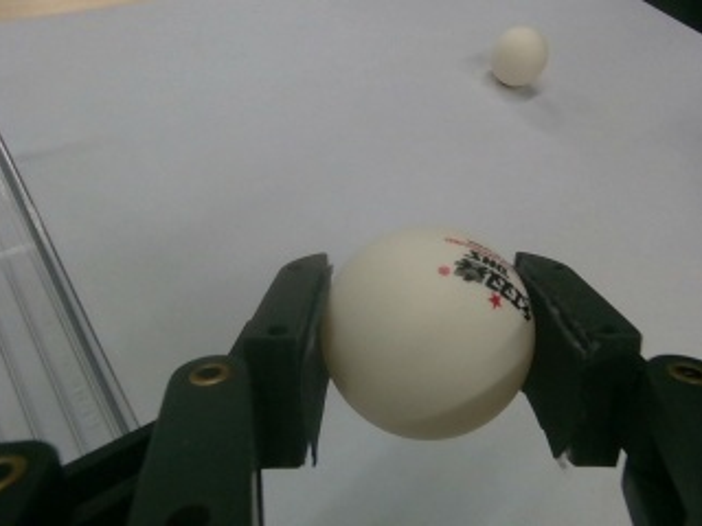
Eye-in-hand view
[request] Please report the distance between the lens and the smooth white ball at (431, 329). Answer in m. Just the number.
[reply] 0.065
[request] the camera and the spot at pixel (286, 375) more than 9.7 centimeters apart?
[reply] No
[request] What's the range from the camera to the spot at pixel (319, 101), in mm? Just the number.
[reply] 300
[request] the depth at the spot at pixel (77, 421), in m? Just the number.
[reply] 0.169
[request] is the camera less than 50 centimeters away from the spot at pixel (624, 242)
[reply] Yes
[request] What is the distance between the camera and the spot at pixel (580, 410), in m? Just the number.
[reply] 0.068
